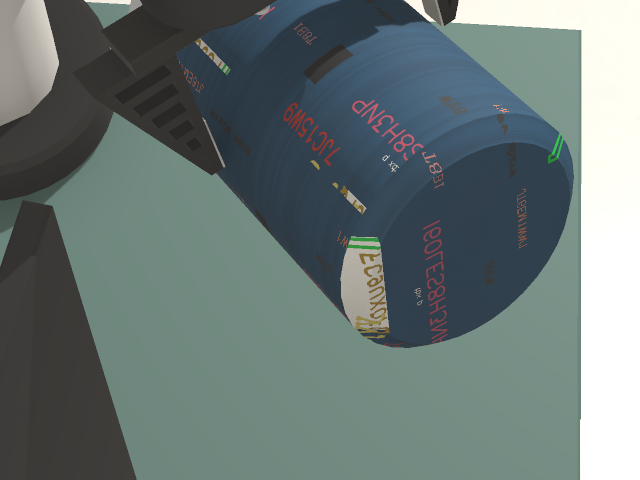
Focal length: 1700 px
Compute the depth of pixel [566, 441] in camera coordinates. 0.883 m.
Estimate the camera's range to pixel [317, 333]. 0.911 m.
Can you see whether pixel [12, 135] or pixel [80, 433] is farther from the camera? Pixel [12, 135].
